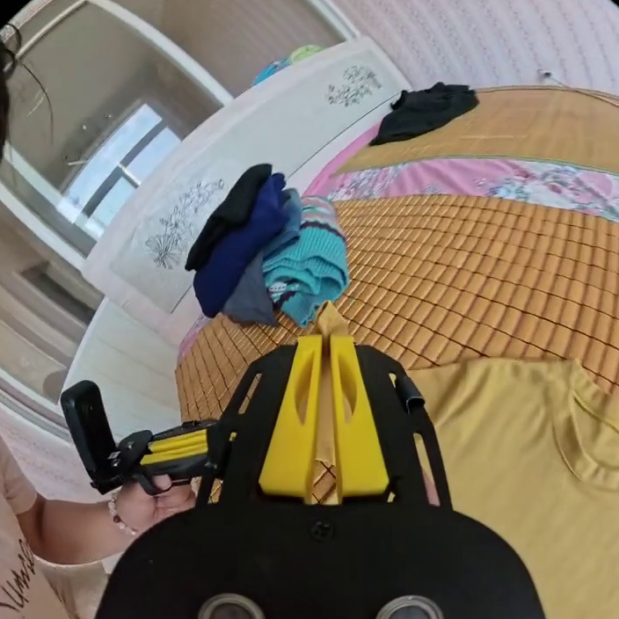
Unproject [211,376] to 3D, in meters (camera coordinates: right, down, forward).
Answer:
(-0.316, 0.208, 0.734)

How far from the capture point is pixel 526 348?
0.813 feet

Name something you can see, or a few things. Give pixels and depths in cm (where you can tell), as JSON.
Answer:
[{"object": "bamboo mat", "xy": [515, 275], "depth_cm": 31.3}, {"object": "black garment", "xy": [427, 108]}, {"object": "yellow short-sleeve shirt", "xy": [550, 451]}]

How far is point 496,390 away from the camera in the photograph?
248 mm

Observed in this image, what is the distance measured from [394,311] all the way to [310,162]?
3.573 feet

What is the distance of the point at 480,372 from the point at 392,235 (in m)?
0.396

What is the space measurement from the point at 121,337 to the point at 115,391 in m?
0.385

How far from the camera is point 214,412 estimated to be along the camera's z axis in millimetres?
604

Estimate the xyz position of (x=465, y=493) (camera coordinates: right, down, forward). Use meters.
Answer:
(0.182, 0.210, 0.198)

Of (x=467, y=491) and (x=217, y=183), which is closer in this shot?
(x=467, y=491)

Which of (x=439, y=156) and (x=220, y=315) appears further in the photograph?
(x=220, y=315)

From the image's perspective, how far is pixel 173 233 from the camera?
1.033 metres

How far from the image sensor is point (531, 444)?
0.182 metres

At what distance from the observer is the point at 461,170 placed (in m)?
0.559

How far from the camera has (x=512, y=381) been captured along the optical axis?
24.0 centimetres

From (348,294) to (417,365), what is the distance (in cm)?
23.7

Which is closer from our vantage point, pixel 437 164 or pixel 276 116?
pixel 437 164

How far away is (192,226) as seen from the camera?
3.475 ft
